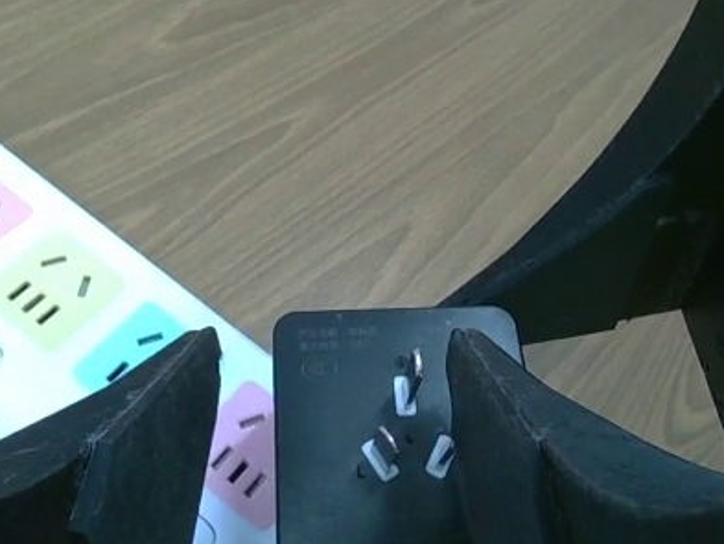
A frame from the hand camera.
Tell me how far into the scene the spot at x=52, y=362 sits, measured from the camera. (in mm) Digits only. 216
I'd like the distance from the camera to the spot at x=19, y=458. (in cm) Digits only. 8.3
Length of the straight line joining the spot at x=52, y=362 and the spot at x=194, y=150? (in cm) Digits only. 12.1
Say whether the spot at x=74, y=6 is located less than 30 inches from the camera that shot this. yes
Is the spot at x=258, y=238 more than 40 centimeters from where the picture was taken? no
